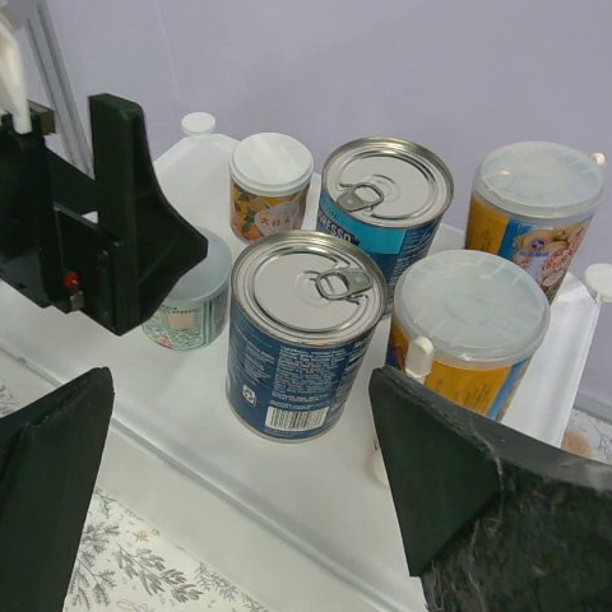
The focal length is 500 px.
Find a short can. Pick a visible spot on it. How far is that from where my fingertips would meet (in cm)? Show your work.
Where the fingertips would meet: at (241, 374), depth ≈ 14.9 cm
Short can: at (536, 190), depth ≈ 27.1 cm
Forward = object depth − fingertip depth = 27.1 − 14.9 = 12.2 cm
Right of the fingertips ≈ 16.1 cm
Down from the fingertips ≈ -8.5 cm
Total distance = √(forward² + right² + down²) = √(12.2² + 16.1² + (-8.5)²) = 21.9 cm
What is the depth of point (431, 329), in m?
0.213
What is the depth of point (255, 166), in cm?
38.6
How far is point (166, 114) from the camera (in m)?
0.731
